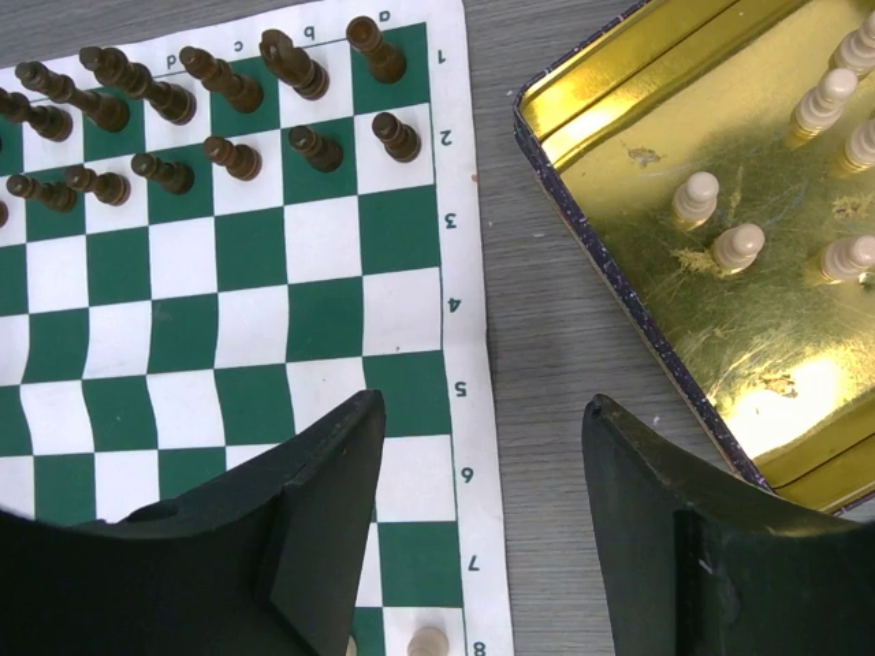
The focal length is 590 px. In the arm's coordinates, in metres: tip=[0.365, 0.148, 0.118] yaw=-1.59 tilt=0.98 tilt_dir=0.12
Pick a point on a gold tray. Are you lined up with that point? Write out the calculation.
Gold tray: pixel (795, 328)
Where the gripper would land if it went straight down: (534, 399)
Error right in the image ≈ 0.102 m
Error up in the image ≈ 0.026 m
Image right, in the arm's axes = (cos(yaw), sin(yaw)) = (cos(-1.59), sin(-1.59)) = (-0.019, -1.000)
Image up, in the arm's axes = (-sin(yaw), cos(yaw)) = (1.000, -0.019)
Move = error right × image right + error up × image up = 0.102 × (-0.019, -1.000) + 0.026 × (1.000, -0.019) = (0.024, -0.102) m
Goal = tip + move = (0.365, 0.148) + (0.024, -0.102) = (0.389, 0.046) m
Distance to move = √(0.024² + (-0.102)²) = 0.105 m
Lined up (within 0.02 m)? 0.105 ≥ 0.02, so no
